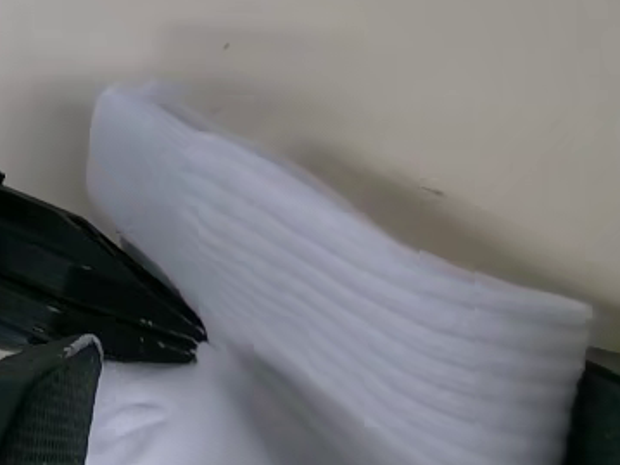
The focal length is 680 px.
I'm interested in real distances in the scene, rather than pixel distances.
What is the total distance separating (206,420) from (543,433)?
6.8cm

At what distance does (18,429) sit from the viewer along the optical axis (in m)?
0.066

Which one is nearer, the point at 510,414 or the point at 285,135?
the point at 510,414

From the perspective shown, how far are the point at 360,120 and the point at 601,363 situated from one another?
72 mm

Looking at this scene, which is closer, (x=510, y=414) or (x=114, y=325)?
(x=510, y=414)

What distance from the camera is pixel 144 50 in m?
0.207

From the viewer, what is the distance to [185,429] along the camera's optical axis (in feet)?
0.433

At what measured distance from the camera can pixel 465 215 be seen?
114 mm

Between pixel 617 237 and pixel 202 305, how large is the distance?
0.076 m

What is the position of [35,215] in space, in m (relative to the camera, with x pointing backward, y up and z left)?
(-0.139, 0.004, 0.058)

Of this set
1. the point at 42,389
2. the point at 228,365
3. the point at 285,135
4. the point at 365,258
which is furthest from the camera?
the point at 285,135

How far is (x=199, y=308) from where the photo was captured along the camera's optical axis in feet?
0.450

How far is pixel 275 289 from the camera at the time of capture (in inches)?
4.53

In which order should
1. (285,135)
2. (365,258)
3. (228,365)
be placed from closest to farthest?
(365,258)
(228,365)
(285,135)

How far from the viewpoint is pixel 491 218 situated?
11.0 centimetres

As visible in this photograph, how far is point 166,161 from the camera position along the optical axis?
0.452 ft

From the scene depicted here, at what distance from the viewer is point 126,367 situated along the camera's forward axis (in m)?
0.149

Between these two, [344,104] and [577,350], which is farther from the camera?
[344,104]

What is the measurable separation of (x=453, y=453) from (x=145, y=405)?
7.6 centimetres

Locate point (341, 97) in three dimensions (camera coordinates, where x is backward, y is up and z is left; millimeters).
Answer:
(-146, 28, -6)

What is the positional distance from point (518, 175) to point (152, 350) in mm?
79

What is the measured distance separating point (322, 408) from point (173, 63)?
122mm

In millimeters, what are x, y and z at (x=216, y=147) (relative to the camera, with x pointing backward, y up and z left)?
(-127, 16, 18)
